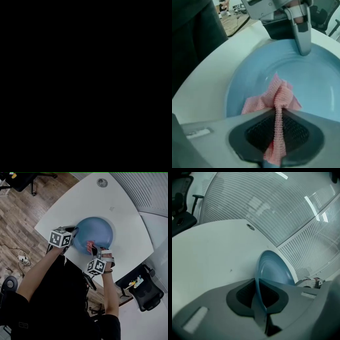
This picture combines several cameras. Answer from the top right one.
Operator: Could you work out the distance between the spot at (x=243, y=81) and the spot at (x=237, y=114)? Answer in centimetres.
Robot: 5.7 cm
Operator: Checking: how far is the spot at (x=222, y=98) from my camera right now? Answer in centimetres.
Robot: 14.2 cm
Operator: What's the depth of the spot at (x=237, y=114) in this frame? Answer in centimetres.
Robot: 13.5 cm
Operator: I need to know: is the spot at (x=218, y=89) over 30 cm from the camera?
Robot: no
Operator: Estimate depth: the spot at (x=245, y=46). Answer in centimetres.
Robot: 18.4 cm
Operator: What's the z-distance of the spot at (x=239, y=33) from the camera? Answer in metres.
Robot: 0.206 m
